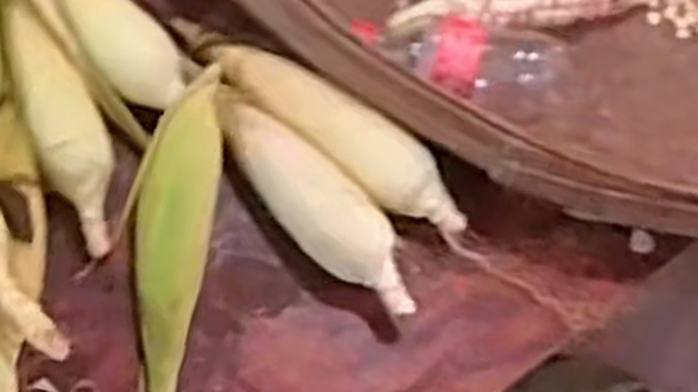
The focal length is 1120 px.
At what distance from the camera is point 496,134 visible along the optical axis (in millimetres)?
799

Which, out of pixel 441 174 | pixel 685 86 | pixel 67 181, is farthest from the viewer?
pixel 685 86

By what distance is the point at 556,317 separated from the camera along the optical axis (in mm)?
850

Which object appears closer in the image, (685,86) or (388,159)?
(388,159)

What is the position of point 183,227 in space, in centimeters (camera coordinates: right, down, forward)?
(-11.6, 2.2, 77.6)

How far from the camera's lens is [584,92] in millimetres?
889

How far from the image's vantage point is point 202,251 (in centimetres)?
78.1

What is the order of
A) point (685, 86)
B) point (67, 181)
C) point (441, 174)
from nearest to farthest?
point (67, 181)
point (441, 174)
point (685, 86)

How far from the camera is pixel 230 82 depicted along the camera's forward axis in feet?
2.741

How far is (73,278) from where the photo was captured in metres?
0.779

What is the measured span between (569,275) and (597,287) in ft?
0.077

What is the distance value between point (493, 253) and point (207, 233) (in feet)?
0.713

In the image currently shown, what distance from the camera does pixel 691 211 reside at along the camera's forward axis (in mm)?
821

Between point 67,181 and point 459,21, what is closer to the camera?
point 67,181

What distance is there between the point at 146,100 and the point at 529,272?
1.018ft

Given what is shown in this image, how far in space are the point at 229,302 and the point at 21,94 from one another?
0.705 ft

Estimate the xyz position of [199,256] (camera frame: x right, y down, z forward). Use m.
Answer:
(-0.105, 0.042, 0.781)

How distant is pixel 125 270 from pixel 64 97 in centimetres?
13.8

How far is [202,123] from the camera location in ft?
2.594

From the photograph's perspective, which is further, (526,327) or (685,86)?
(685,86)

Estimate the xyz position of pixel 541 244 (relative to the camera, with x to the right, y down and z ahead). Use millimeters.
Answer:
(141, 36, 856)

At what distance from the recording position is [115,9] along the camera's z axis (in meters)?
0.822

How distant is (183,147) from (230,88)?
2.95 inches
